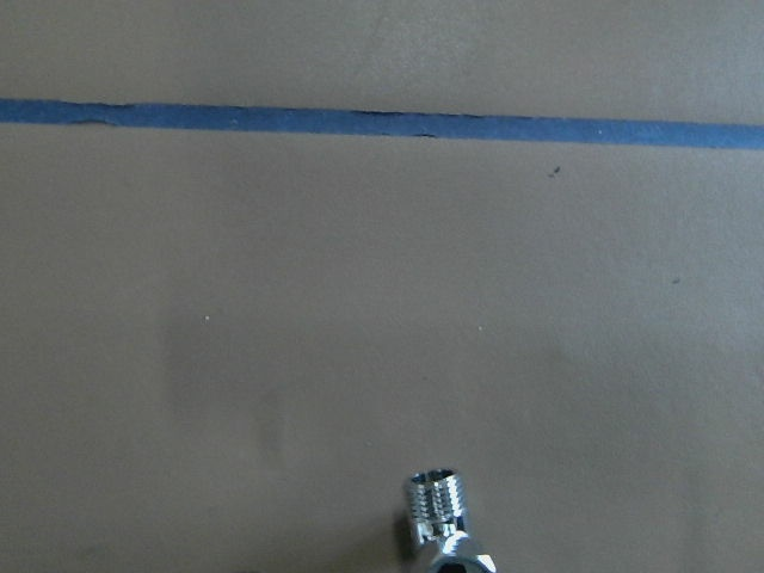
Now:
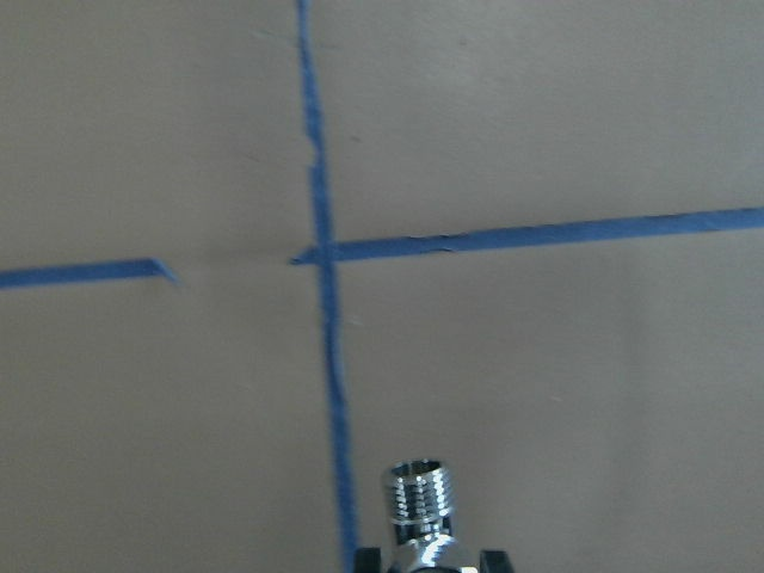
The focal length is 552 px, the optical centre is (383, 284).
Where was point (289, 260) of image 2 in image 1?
out of view
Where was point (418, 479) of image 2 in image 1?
moved
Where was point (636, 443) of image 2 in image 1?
[305, 385]
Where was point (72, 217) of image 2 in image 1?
out of view
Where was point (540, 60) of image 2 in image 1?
out of view
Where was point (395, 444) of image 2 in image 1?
[6, 361]
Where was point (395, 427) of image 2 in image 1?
[9, 339]
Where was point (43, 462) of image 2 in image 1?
out of view
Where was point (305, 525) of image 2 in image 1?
out of view
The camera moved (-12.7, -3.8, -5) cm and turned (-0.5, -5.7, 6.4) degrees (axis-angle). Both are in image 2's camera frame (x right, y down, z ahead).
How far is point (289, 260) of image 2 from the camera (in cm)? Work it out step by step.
Same point in image 1: out of view, so can't triangulate
Depth ~ 28.7 cm
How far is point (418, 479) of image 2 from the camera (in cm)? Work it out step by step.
Same point in image 1: it moved, so can't triangulate
Depth ~ 15.8 cm
